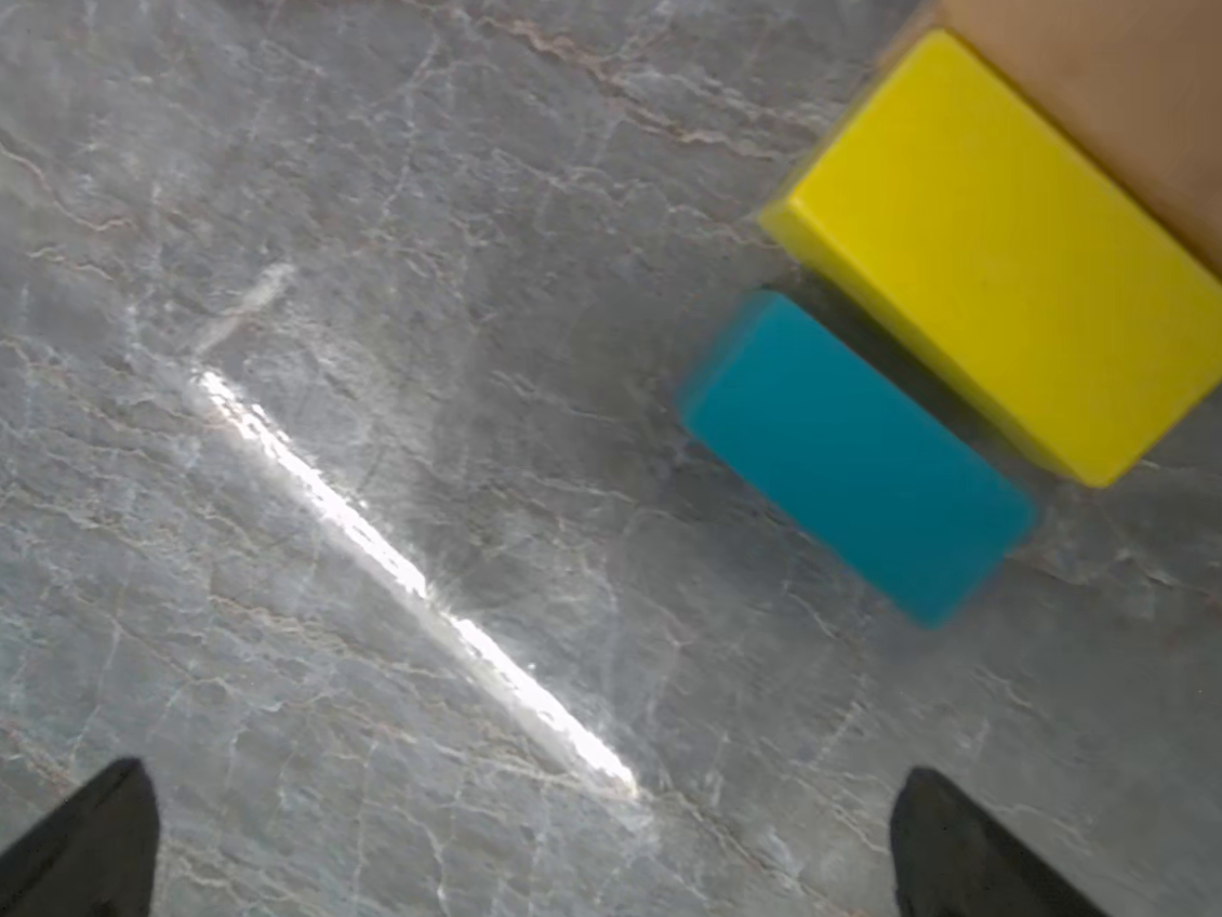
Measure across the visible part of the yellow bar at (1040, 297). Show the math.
True span: about 6.1 cm
Opposite edges: (847, 118), (1175, 423)
Apparent span = sqrt((1175 - 847)^2 + (423 - 118)^2) = 448 px
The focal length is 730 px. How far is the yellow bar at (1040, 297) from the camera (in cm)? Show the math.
Depth = focal length * true span / apparent span = 730 * 6.1 / 448 = 9.9 cm
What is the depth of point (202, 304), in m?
0.15
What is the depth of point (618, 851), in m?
0.15
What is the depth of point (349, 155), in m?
0.14
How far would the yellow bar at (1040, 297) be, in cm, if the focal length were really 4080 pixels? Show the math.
Depth = focal length * true span / apparent span = 4080 * 6.1 / 448 = 55.6 cm
